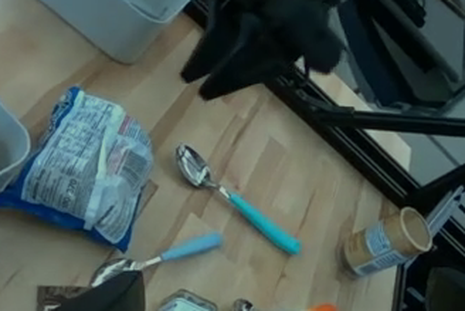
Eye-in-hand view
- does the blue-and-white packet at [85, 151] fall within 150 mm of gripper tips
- no
